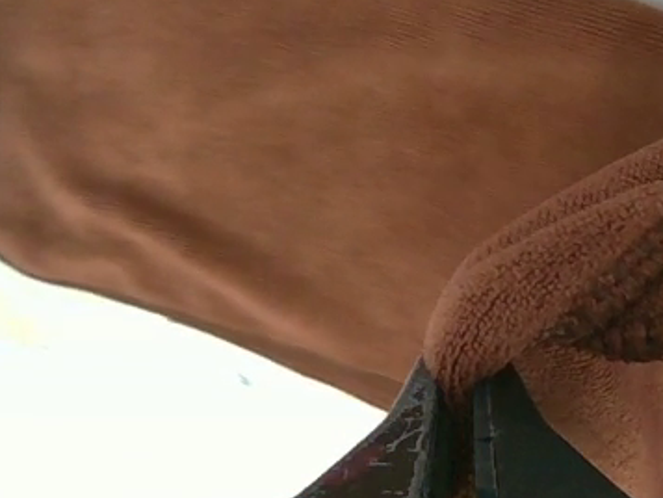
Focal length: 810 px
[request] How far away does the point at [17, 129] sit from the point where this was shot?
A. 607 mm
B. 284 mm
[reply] B
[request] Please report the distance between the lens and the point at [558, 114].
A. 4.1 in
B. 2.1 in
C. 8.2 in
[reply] C
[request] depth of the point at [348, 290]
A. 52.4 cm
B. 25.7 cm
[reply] B
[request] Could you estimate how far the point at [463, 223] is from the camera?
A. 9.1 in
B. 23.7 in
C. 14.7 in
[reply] A
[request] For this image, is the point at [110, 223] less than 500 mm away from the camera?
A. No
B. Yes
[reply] B
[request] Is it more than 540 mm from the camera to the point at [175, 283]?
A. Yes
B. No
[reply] B
